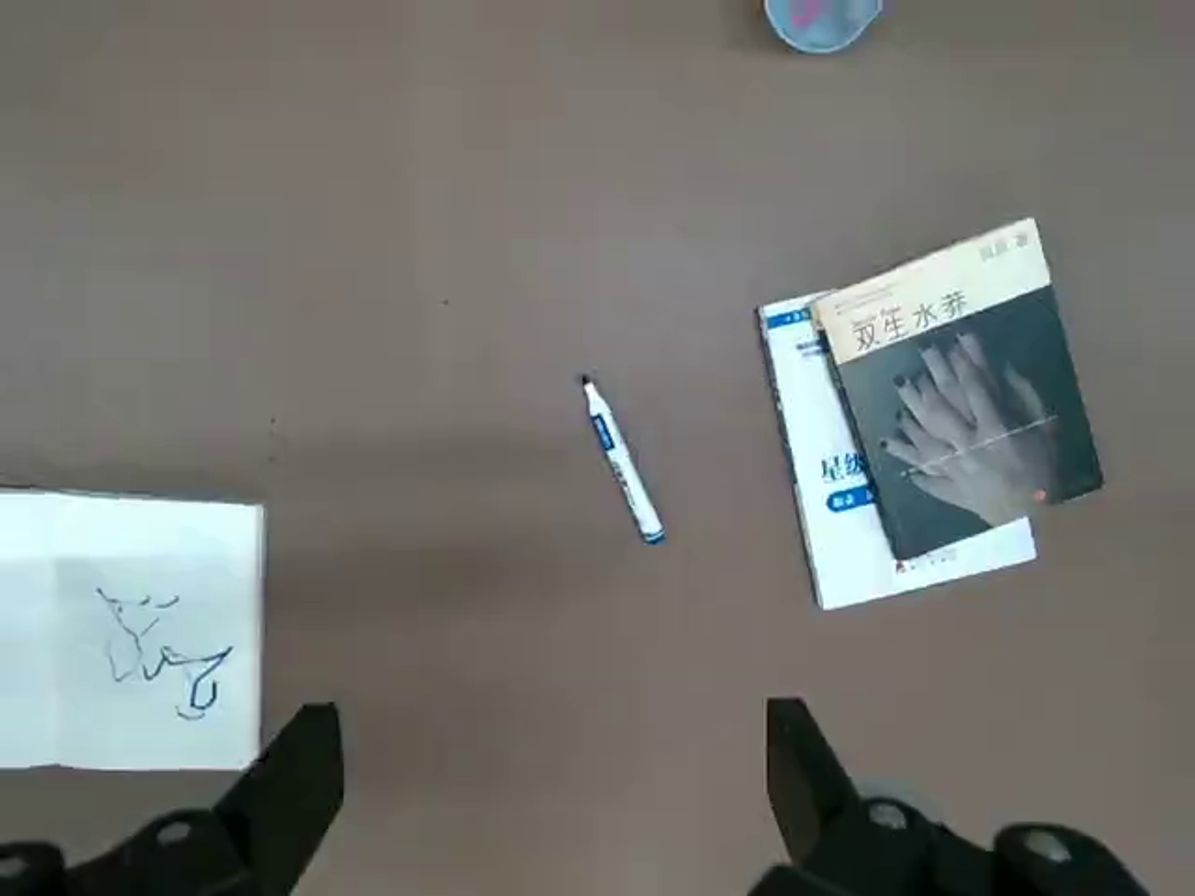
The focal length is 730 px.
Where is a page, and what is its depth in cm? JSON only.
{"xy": [155, 577], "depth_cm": 53.4}
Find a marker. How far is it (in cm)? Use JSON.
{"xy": [611, 439], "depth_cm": 53.6}
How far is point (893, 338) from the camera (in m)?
0.522
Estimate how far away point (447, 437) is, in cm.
54.2
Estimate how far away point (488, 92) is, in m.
0.516
